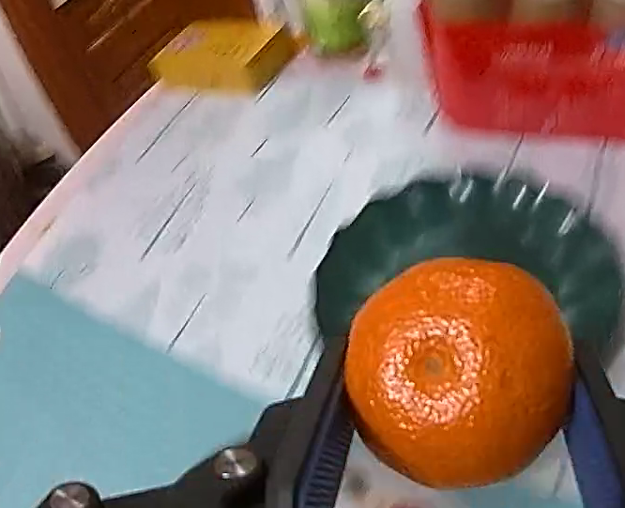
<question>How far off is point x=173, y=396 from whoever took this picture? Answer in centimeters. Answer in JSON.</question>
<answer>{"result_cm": 46.4}</answer>
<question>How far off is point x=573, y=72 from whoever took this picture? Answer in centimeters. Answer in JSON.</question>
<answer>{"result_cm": 44.0}</answer>
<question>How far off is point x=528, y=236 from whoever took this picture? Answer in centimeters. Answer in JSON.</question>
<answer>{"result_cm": 45.0}</answer>
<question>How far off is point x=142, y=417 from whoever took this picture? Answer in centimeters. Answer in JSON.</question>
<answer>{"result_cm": 46.0}</answer>
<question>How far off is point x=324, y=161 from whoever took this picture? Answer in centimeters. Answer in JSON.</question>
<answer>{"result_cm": 59.2}</answer>
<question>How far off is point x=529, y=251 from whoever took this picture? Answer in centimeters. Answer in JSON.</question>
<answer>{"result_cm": 44.3}</answer>
